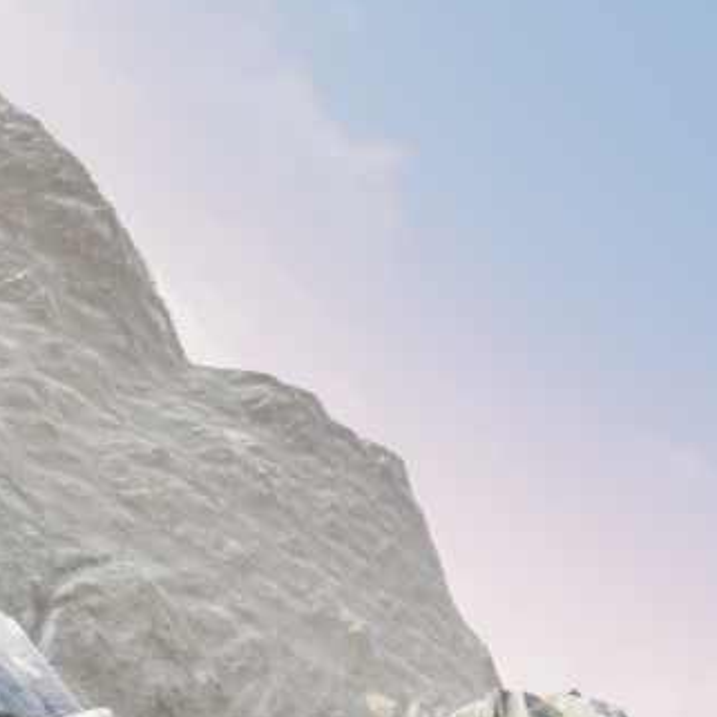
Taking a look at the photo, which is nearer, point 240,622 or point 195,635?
point 195,635

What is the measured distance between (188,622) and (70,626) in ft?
39.7

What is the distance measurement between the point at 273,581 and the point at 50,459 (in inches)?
860

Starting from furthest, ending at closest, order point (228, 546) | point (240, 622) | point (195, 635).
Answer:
1. point (228, 546)
2. point (240, 622)
3. point (195, 635)

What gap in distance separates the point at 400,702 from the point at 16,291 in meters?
56.0

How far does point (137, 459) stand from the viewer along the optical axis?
211 ft

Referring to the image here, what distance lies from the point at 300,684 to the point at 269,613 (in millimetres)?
8124

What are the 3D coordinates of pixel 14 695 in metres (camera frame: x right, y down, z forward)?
(-6.77, 6.67, 14.67)

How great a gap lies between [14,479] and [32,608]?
13.6 metres

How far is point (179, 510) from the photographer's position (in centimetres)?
5980

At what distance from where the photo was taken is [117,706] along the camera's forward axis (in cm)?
3180

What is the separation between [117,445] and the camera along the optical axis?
64.2 meters

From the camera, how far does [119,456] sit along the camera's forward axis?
6233 cm

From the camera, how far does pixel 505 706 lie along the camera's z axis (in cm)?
809

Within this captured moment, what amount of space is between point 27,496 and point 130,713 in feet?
54.5

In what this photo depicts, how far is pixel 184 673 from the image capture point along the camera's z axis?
126 feet

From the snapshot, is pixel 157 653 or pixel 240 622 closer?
pixel 157 653

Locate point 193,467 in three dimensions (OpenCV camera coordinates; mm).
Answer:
(-16272, 10847, 72333)

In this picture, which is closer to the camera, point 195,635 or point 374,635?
point 195,635

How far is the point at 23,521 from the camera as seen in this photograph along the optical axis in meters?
39.5

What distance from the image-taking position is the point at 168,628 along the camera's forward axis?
134 ft

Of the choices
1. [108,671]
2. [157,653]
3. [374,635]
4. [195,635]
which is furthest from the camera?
[374,635]

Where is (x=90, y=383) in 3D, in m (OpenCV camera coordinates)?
(-27.23, 2.45, 74.41)
